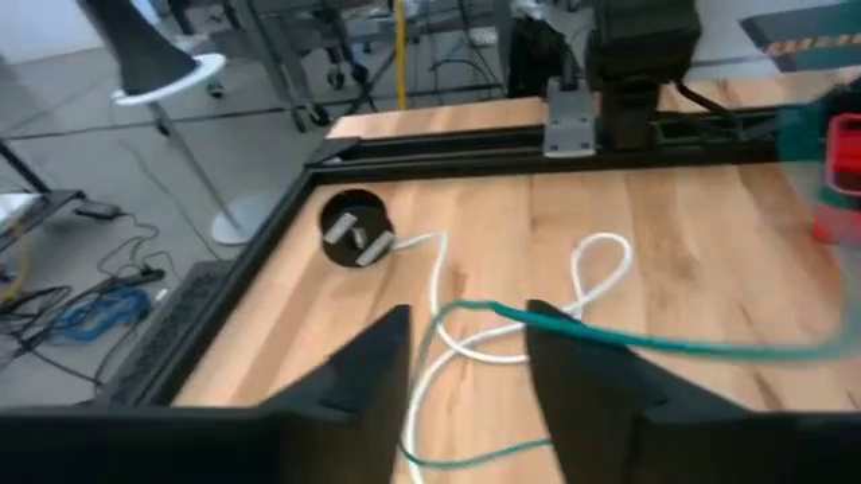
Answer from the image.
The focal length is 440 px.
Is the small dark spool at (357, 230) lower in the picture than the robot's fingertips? No.
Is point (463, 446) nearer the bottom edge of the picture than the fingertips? Yes.
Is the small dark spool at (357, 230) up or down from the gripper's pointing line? Down.
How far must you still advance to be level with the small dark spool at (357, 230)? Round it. About 0.28 m.
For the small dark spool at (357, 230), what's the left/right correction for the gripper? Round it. Left 0.08 m.
